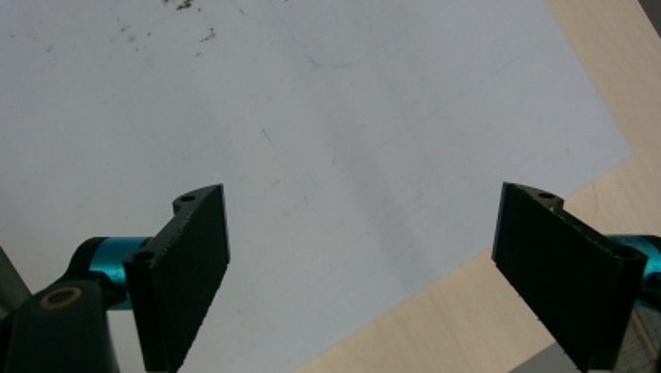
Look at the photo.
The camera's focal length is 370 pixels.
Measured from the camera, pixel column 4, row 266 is three hundred six millimetres away.
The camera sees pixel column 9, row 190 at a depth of two hundred ninety-nine millimetres.
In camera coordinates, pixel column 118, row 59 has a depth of three hundred one millimetres.
